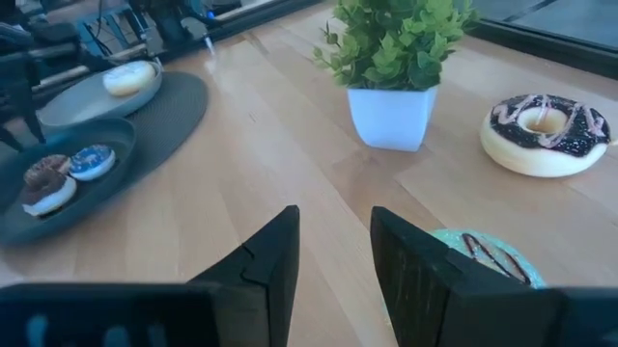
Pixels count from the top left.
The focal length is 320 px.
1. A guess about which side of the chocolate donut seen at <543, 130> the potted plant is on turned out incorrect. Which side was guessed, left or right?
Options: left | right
right
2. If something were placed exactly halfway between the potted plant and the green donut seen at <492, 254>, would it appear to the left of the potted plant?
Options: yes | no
no
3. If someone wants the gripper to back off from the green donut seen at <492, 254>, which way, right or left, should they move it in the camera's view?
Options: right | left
left
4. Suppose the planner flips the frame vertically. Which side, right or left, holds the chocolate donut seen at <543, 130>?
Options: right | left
right
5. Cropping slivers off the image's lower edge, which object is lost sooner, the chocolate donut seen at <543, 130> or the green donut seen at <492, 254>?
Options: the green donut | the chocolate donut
the green donut
